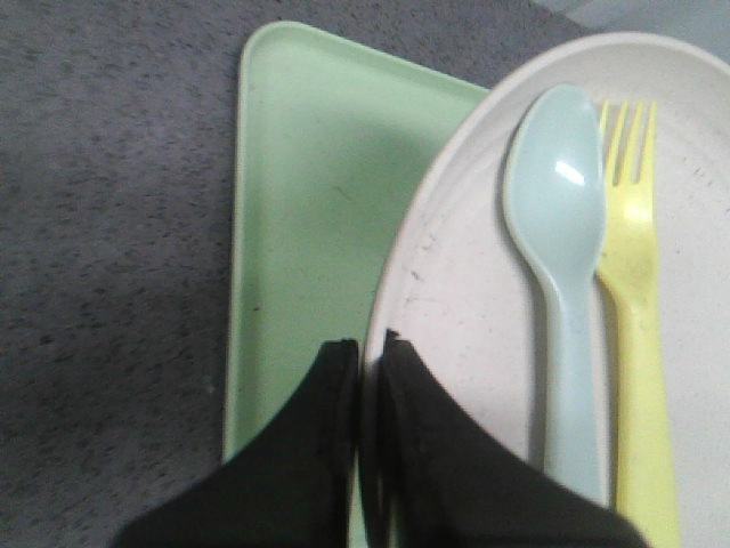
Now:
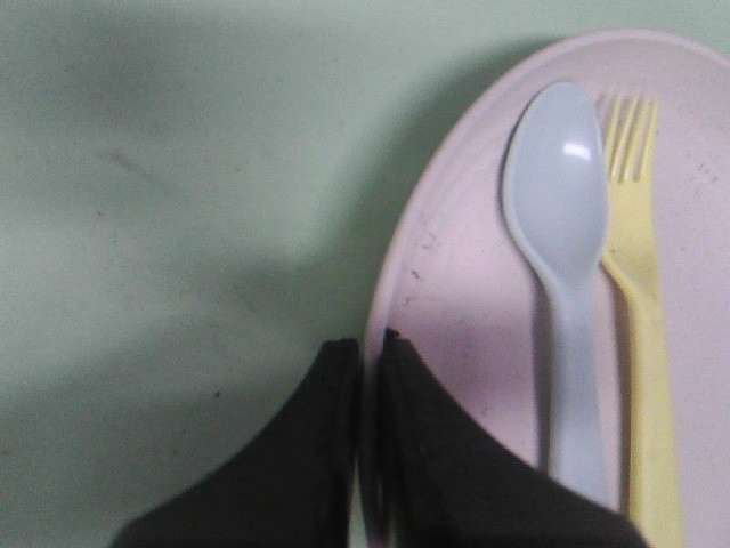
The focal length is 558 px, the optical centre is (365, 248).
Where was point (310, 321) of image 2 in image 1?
hidden
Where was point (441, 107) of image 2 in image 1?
hidden
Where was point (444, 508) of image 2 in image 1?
on the gripper
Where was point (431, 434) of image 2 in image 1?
on the gripper
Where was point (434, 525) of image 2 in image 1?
on the gripper
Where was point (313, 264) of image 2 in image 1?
hidden
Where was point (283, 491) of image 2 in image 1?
on the gripper
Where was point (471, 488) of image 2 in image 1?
on the gripper
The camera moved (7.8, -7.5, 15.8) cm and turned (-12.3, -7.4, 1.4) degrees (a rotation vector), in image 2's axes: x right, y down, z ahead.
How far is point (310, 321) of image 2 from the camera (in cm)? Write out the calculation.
In image 1: hidden, so can't triangulate
Estimated depth ≈ 13.7 cm
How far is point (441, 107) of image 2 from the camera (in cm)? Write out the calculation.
In image 1: hidden, so can't triangulate
Estimated depth ≈ 15.8 cm
